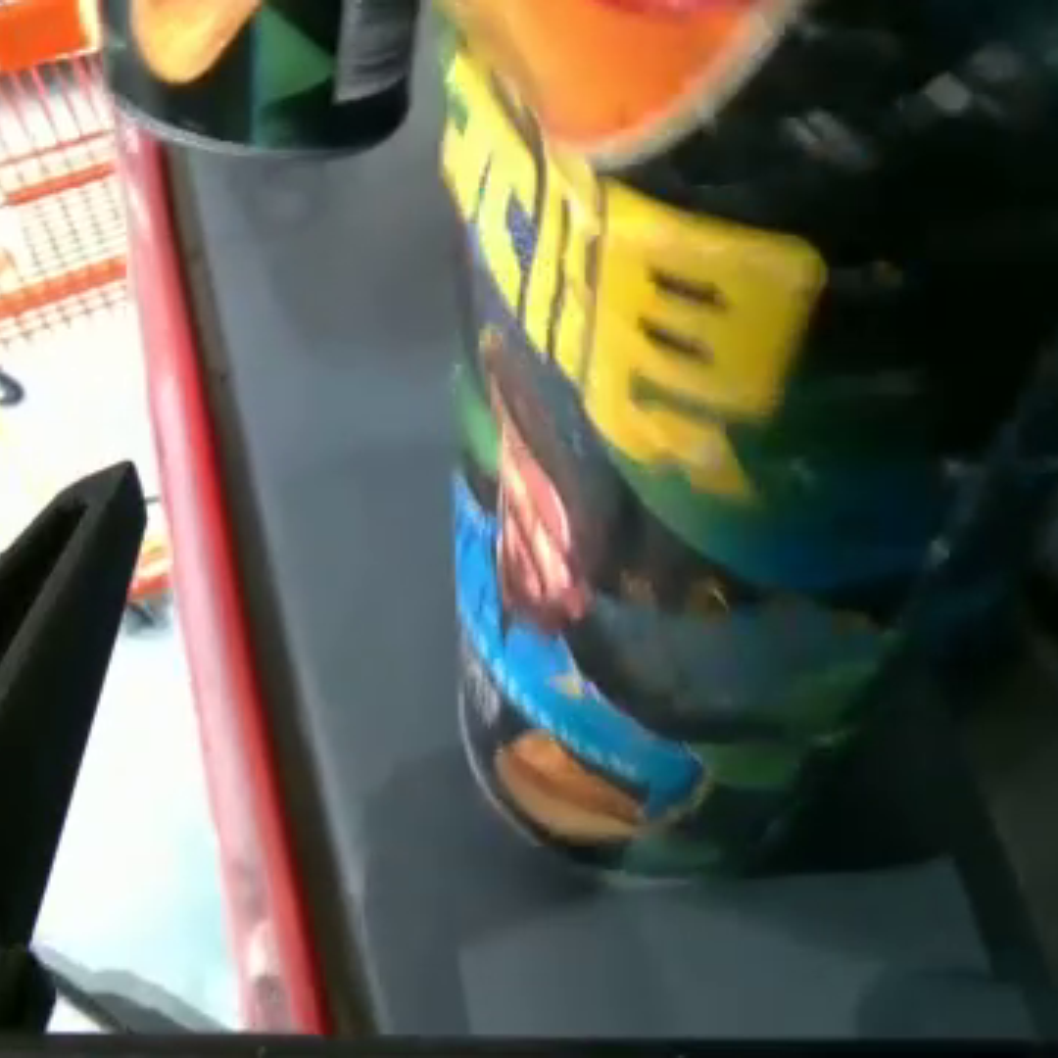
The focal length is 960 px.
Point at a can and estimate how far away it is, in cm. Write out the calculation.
Location: (242, 74)
Endpoints: (110, 77), (407, 77)
Size in the image = 407 − 110 = 297 px
Physical size ≈ 6.1 cm
Depth = focal length × physical size ÷ size in the image = 960 × 6.1 ÷ 297 = 19.7 cm
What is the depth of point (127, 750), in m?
1.282
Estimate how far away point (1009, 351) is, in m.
0.070
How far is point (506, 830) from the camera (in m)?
0.176
